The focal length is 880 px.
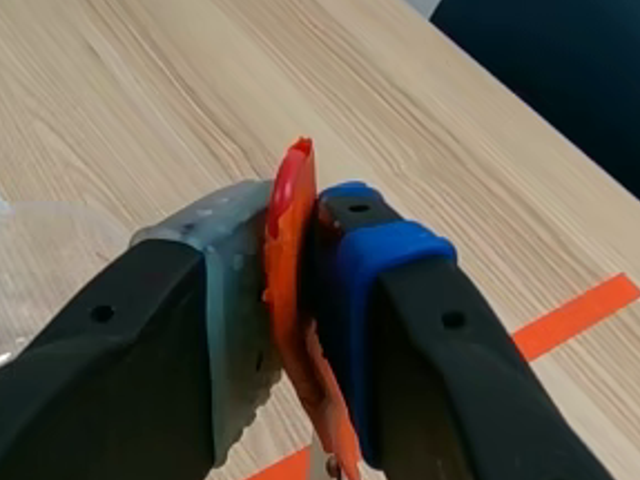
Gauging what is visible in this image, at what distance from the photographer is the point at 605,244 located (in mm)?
547

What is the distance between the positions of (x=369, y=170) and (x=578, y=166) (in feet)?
0.495

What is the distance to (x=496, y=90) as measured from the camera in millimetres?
643

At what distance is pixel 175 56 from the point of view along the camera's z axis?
0.620m

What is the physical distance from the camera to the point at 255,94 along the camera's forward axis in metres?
0.604

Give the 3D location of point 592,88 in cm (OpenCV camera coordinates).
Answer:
(20.3, -11.3, 63.3)

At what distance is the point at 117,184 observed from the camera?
53.1 cm

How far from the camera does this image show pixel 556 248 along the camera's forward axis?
1.772 feet

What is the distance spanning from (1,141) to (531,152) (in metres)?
0.346

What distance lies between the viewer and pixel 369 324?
99 mm

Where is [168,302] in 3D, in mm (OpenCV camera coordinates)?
(-15, 6, 91)

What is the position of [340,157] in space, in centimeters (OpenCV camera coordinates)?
(1.4, -5.4, 57.1)

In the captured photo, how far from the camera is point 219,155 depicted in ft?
1.834

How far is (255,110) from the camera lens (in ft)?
1.945
